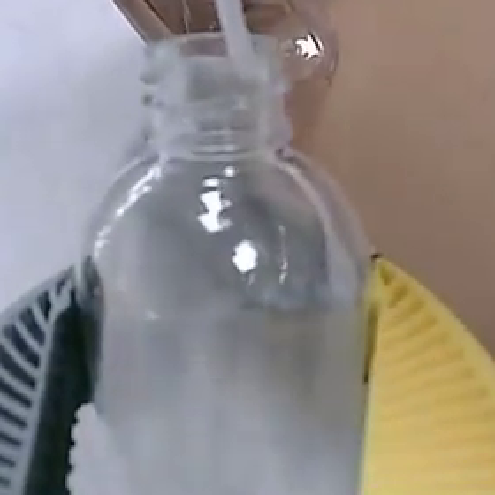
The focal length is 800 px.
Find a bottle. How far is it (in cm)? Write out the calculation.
Location: (225, 262)
Edges: (87, 303), (361, 303)
Apparent size = 361 - 87 = 274 px
Real size ~ 3.7 cm
Depth = focal length * real size / apparent size = 800 * 3.7 / 274 = 10.8 cm
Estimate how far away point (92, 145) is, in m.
0.26
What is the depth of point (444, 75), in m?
0.23
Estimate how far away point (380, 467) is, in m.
0.08
